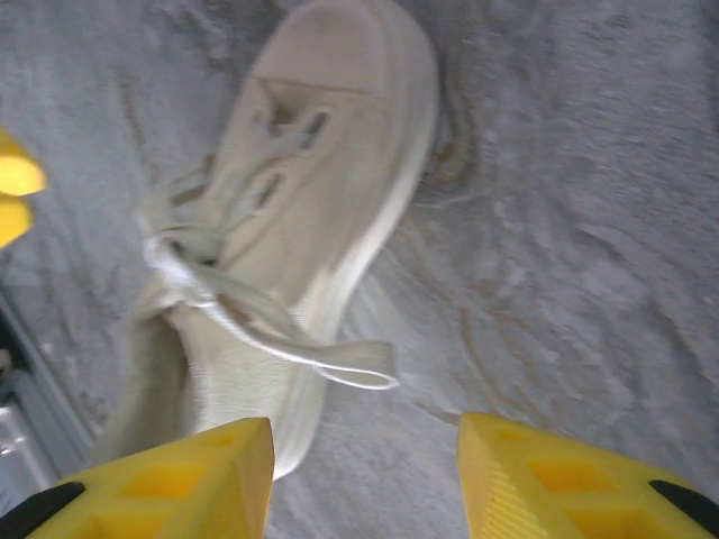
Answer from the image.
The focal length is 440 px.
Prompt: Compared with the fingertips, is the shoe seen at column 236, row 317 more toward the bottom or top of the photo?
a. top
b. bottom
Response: a.

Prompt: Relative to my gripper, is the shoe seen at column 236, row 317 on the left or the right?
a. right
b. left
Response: b.

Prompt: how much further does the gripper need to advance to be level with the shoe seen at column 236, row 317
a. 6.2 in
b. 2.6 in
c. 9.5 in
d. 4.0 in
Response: b.

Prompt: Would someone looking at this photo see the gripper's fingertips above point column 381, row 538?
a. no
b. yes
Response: b.

